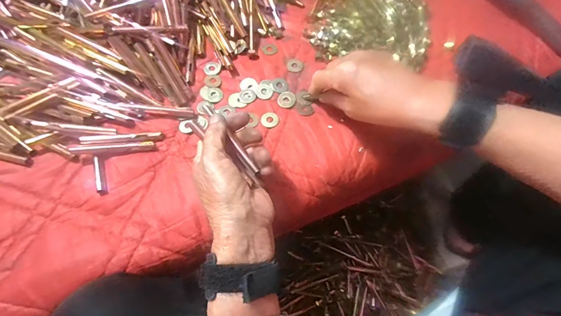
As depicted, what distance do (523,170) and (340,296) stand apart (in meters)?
0.439

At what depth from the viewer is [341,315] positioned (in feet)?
2.039

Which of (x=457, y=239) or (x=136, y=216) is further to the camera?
(x=457, y=239)

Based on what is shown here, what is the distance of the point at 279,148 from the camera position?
0.398 metres

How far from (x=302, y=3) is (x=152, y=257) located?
1.347 ft

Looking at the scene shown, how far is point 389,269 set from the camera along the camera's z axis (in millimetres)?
668

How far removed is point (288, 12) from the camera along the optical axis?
49.7 cm

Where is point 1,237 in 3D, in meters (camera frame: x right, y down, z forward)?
(-0.290, 0.083, 0.344)

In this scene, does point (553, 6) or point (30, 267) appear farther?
point (553, 6)

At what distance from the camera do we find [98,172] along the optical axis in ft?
1.243

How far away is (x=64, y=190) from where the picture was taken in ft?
1.231

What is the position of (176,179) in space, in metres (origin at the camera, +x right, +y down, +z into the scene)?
(-0.119, 0.025, 0.380)

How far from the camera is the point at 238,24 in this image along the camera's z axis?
452 mm

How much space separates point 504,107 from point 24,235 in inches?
19.14

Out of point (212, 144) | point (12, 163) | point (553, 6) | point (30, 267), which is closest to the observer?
point (212, 144)

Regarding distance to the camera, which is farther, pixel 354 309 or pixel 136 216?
pixel 354 309

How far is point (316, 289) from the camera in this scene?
63.6 centimetres

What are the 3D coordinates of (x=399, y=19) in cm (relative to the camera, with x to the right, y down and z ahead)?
(16.3, -18.9, 45.3)

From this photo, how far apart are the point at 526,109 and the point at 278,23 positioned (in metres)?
0.325

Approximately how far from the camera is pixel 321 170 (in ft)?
1.252

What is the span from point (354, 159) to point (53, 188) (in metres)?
0.347

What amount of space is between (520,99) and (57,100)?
0.497 m

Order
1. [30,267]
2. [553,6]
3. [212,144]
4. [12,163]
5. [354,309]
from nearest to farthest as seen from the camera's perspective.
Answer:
[212,144], [30,267], [12,163], [553,6], [354,309]
